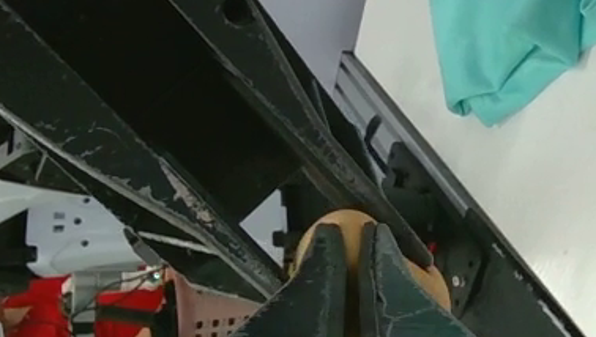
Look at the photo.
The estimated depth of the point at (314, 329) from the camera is 9 centimetres.
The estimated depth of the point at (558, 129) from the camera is 45 centimetres.
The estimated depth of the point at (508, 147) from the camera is 51 centimetres.
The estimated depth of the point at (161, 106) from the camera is 20 centimetres.
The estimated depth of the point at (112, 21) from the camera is 19 centimetres.
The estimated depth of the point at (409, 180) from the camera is 66 centimetres.
